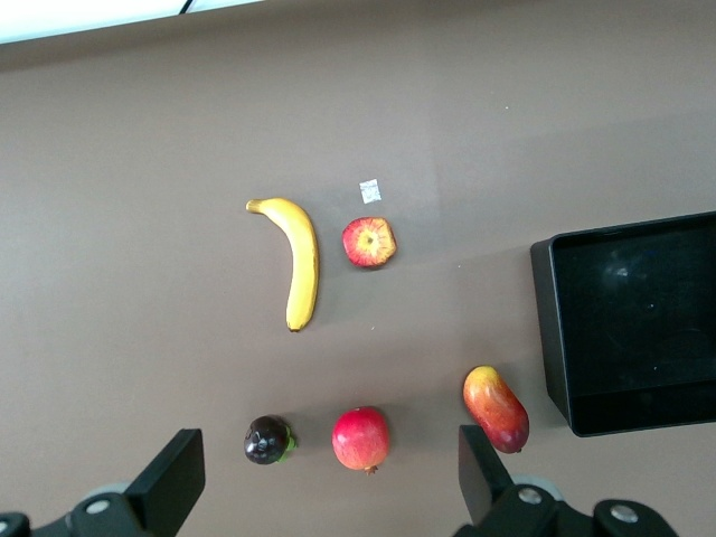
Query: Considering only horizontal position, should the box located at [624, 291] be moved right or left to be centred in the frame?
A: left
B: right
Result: A
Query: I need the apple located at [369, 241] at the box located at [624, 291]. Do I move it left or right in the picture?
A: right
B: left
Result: A
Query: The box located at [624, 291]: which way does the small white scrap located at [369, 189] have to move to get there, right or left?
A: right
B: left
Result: A
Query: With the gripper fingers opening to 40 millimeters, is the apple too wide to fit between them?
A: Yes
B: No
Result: A
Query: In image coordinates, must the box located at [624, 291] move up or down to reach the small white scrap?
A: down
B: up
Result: B
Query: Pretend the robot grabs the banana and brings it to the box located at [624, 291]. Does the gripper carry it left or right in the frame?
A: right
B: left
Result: A
